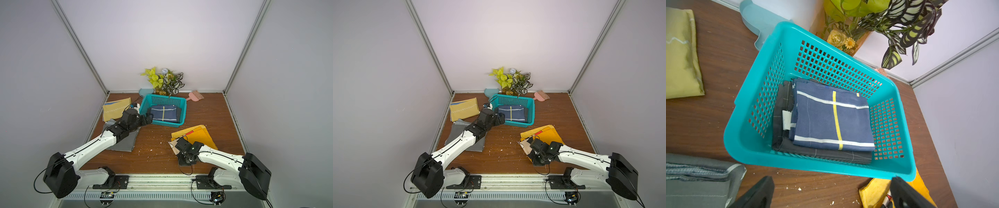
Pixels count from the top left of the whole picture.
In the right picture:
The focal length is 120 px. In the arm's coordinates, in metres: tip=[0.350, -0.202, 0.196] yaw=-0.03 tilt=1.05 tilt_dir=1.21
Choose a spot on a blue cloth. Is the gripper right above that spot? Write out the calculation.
Blue cloth: pixel (832, 120)
Spot straight below the gripper: (788, 174)
Offset right in the picture ≈ 0.078 m
Offset up in the picture ≈ 0.108 m
Picture right, in the arm's axes = (cos(yaw), sin(yaw)) = (cos(-0.03), sin(-0.03)) = (1.000, -0.030)
Picture up, in the arm's axes = (-sin(yaw), cos(yaw)) = (0.030, 1.000)
Move = offset right × picture right + offset up × picture up = 0.078 × (1.000, -0.030) + 0.108 × (0.030, 1.000) = (0.081, 0.106) m
Goal = tip + move = (0.350, -0.202) + (0.081, 0.106) = (0.431, -0.096) m
Length of the move = √(0.081² + 0.106²) = 0.133 m
Lined up (within 0.02 m)? 0.133 ≥ 0.02, so no
